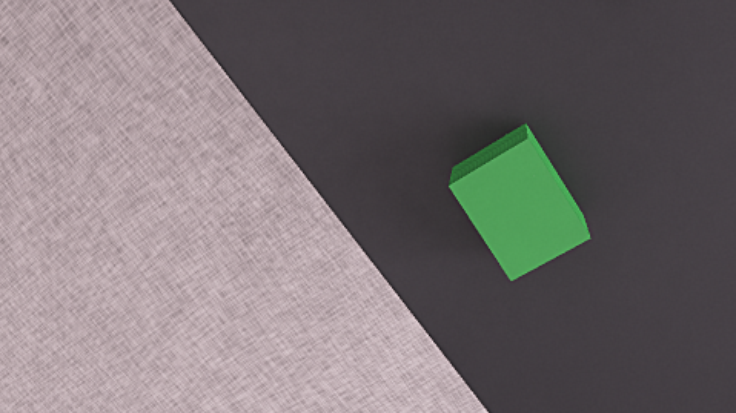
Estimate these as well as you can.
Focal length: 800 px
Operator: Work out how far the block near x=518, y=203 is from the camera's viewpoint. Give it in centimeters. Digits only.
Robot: 39.0
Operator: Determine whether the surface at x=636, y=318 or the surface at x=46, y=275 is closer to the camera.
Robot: surface at x=636, y=318
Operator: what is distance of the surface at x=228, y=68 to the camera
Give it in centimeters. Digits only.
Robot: 43.1
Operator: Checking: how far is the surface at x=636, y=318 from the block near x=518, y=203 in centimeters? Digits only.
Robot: 10.8
